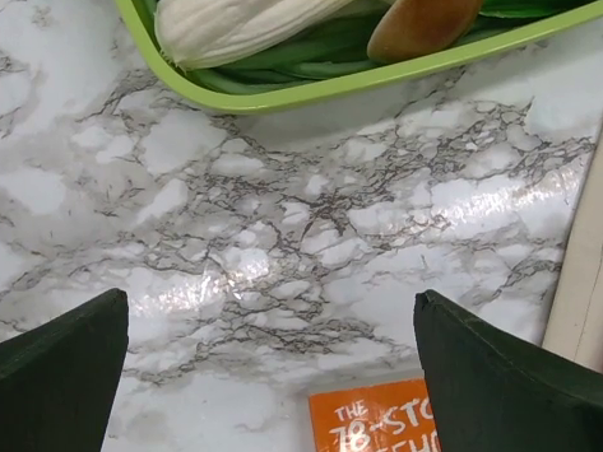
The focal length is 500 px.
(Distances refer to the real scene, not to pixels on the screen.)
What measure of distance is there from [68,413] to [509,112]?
34.0cm

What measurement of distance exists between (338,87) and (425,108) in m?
0.108

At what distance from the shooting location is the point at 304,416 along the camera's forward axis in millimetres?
324

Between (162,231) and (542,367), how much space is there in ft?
0.931

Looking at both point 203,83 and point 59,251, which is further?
point 59,251

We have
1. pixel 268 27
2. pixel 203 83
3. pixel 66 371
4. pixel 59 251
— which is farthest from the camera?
pixel 59 251

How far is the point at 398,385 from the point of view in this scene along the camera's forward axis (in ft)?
0.994

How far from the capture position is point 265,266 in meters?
0.335

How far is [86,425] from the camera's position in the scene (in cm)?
11.4

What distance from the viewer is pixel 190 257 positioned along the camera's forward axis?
333 mm

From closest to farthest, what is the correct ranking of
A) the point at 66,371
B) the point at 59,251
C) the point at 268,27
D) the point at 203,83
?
the point at 66,371 → the point at 268,27 → the point at 203,83 → the point at 59,251

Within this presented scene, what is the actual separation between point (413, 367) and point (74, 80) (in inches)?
11.97

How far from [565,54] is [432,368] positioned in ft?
1.054

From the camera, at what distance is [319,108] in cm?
34.9

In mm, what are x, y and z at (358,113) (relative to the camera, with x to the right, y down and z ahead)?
(40, -78, 350)

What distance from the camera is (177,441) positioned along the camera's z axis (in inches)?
12.57

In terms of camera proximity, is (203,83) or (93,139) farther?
(93,139)

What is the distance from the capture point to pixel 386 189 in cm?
34.5

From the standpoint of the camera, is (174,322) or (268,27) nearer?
(268,27)

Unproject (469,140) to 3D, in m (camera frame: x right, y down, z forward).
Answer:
(0.117, -0.060, 0.351)

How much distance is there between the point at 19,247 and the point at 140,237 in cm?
8.2

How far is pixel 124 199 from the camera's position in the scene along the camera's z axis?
0.336 metres

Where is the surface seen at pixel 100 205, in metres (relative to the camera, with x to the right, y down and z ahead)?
(-0.136, -0.014, 0.335)
